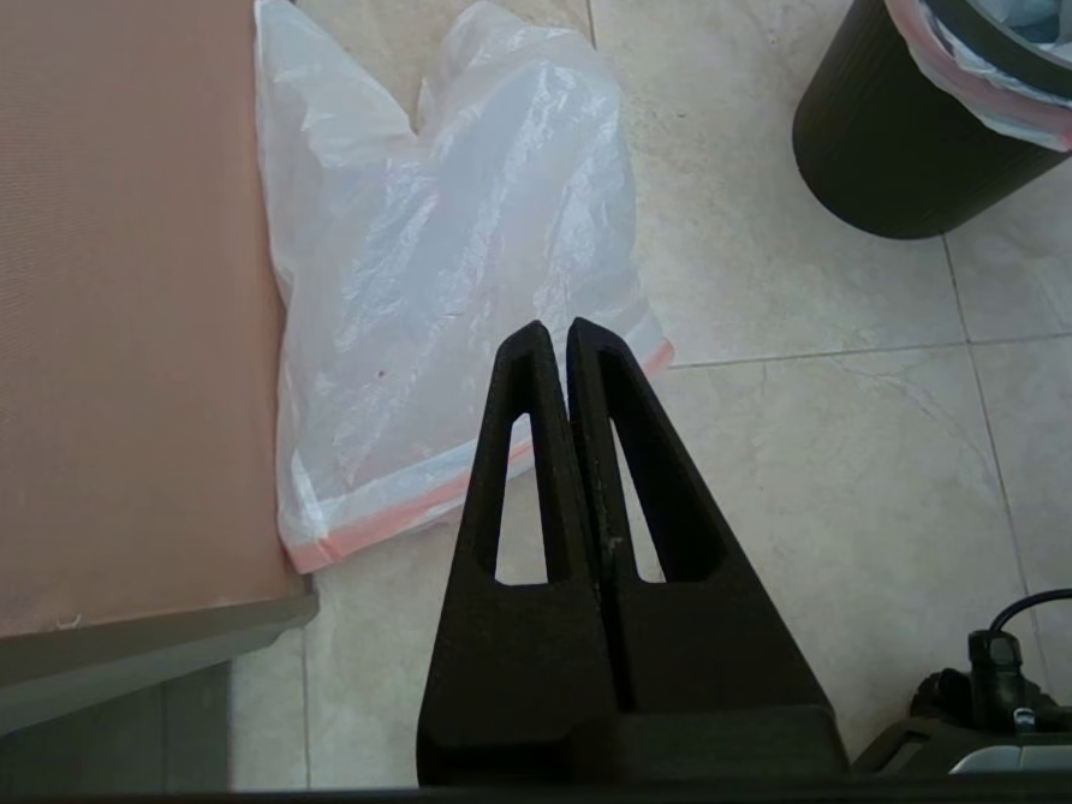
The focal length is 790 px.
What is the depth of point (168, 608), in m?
0.391
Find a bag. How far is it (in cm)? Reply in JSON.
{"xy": [454, 225], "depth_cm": 58.4}
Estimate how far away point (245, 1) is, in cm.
61.3
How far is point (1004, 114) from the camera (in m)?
0.507
